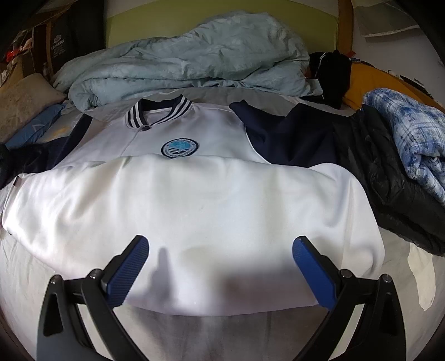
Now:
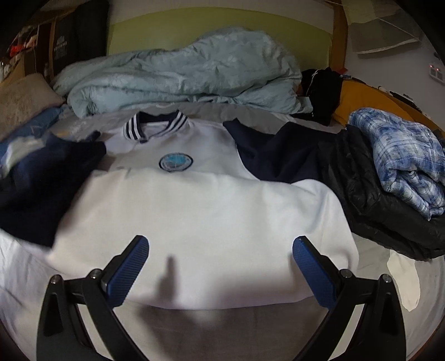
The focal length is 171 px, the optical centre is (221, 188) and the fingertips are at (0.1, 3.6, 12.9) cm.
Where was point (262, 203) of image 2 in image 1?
[276, 190]
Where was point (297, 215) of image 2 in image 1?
[316, 204]
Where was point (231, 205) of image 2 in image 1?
[241, 193]
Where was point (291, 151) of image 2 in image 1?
[304, 133]
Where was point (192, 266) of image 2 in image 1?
[196, 264]
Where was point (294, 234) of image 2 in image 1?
[313, 227]
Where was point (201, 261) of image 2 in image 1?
[206, 258]
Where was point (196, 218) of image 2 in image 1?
[202, 208]
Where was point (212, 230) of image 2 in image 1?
[219, 222]
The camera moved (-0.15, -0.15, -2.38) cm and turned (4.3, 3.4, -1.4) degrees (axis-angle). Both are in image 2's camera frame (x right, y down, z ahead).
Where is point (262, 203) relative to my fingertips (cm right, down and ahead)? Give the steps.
Same point in image 1: (276, 190)
Lens distortion: small
Corrected for the turn = (276, 190) rotated by (-4.3, -3.4, 1.4) degrees = (265, 204)
Shift in x = 265 - 262 = 3 px, too small to triangulate
Depth by eye: about 16.9 cm
Right of the camera = (x - centre x) * depth / focal length = (262 - 221) * 16.9 / 171 = 4.1 cm
Down from the camera = (y - centre y) * depth / focal length = (203 - 188) * 16.9 / 171 = 1.5 cm
Offset = (right, down, depth) - fingertips = (4.1, 1.5, 16.9) - (0.1, 3.6, 12.9) = (4.0, -2.1, 4.0) cm
Between the fingers? no
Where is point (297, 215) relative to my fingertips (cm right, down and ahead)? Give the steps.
Same point in image 1: (316, 204)
Lens distortion: too large to triangulate
Depth by eye: about 15.4 cm
Right of the camera: about 7.4 cm
Down from the camera: about 2.7 cm
Offset = (right, down, depth) - fingertips = (7.4, 2.7, 15.4) - (0.1, 3.6, 12.9) = (7.3, -0.9, 2.5) cm
Between the fingers? no
